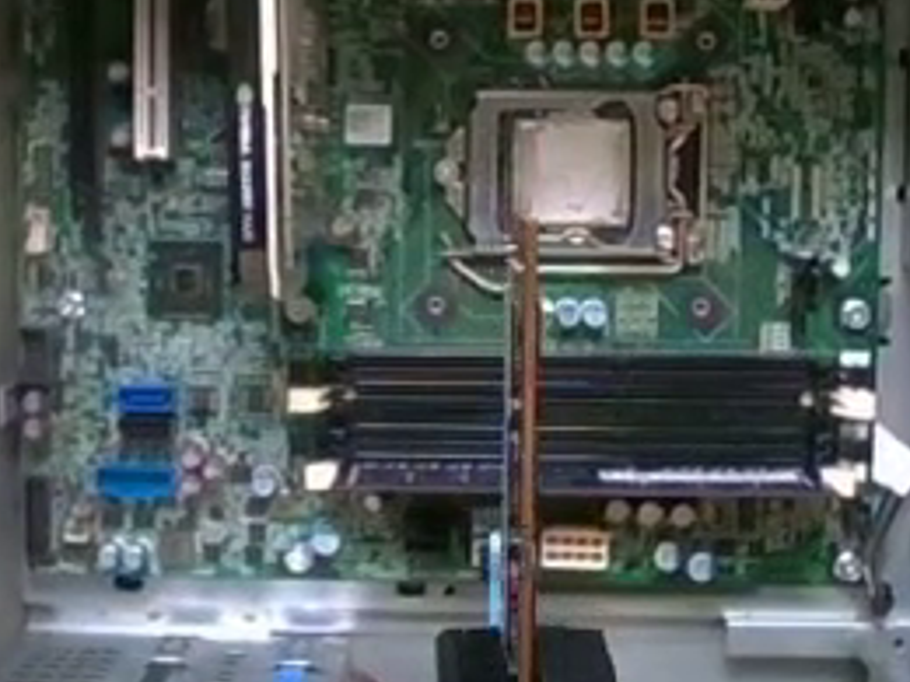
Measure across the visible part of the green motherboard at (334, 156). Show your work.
Physical span: about 24.2 cm
Endpoints: (22, 150), (876, 169)
Span in pixels = sqrt((876 - 22)^2 + (169 - 150)^2) = 854 px
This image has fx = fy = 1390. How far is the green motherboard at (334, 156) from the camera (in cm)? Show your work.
Depth = focal length * physical span / span in pixels = 1390 * 24.2 / 854 = 39.4 cm
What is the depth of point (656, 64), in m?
0.388
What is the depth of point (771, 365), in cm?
38.7
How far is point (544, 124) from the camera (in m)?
0.385
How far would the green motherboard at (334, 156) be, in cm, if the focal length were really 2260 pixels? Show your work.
Depth = focal length * physical span / span in pixels = 2260 * 24.2 / 854 = 64.0 cm
